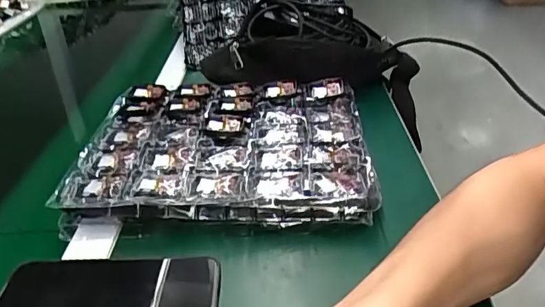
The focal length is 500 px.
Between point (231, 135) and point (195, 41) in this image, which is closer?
point (231, 135)

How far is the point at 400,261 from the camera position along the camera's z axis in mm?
319

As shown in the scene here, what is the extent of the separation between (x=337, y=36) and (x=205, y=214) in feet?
1.077

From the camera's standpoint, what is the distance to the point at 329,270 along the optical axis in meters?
0.404

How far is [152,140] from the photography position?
20.43 inches

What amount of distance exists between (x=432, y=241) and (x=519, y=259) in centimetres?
7.8

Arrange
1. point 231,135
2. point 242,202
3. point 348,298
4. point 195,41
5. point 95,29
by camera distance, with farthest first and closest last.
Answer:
point 95,29 → point 195,41 → point 231,135 → point 242,202 → point 348,298

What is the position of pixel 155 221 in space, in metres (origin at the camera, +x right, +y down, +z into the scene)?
(-0.102, 0.059, 0.435)

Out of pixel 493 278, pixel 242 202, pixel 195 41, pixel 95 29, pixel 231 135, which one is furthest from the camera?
pixel 95 29

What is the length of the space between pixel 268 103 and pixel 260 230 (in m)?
0.195

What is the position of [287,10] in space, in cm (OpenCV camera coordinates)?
(2.1, -19.3, 67.6)

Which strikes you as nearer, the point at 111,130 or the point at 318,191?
the point at 318,191

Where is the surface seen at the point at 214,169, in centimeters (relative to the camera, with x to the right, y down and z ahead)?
(-5.5, 1.5, 47.3)

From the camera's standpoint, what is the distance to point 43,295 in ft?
1.212

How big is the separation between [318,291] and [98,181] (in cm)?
23.4

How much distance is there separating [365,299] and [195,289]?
0.156 metres

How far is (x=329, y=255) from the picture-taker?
0.427 m

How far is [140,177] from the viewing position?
1.539 ft

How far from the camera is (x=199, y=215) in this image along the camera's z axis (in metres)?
0.433

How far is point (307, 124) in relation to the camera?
53.7 cm

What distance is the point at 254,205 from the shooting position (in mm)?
431

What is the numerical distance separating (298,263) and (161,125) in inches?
9.30
